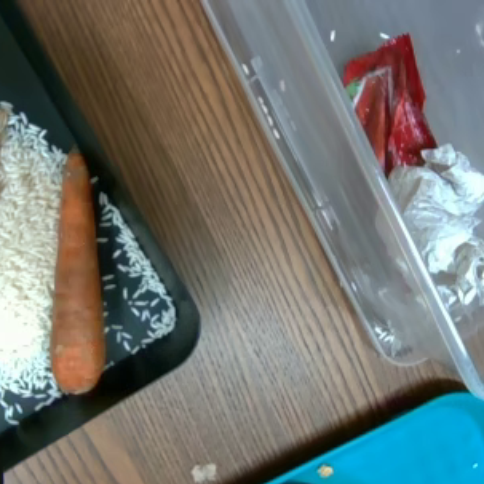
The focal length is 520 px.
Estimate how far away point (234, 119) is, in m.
0.300
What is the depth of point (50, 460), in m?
0.300
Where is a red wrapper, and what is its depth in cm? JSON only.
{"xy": [380, 72], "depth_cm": 29.0}
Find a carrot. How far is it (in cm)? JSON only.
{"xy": [79, 337], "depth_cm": 26.4}
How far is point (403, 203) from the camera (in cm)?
26.2
